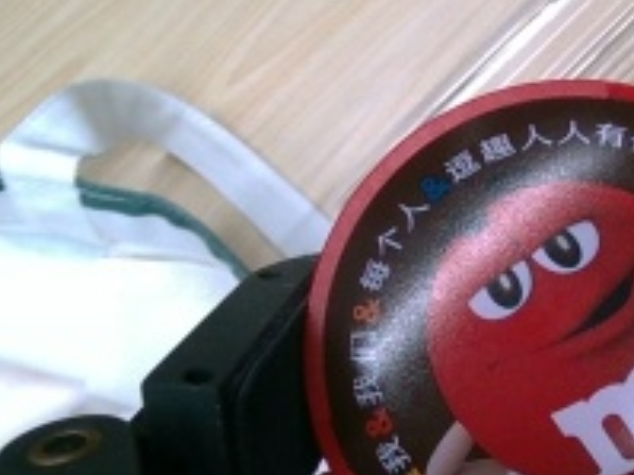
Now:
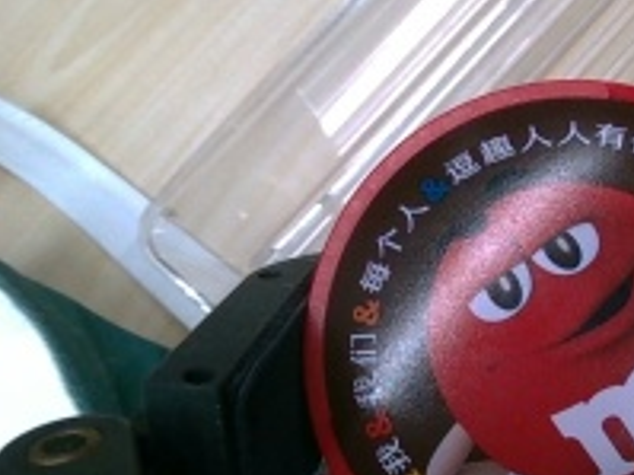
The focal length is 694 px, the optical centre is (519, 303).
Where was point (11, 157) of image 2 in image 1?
[193, 156]
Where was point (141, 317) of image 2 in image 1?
hidden
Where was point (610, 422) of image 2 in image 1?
moved
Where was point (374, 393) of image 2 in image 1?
moved
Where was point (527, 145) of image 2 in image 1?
moved
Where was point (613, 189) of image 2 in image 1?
moved
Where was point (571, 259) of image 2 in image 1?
moved
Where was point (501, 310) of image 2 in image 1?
moved
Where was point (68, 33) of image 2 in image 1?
[243, 53]
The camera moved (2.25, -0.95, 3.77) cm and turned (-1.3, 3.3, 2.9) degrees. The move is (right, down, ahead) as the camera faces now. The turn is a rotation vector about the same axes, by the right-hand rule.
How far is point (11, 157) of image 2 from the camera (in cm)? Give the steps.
In image 1: (193, 156)
Lens distortion: too large to triangulate
Depth ≈ 24.2 cm
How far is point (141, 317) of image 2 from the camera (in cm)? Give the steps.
In image 1: hidden, so can't triangulate
Depth ≈ 24.1 cm
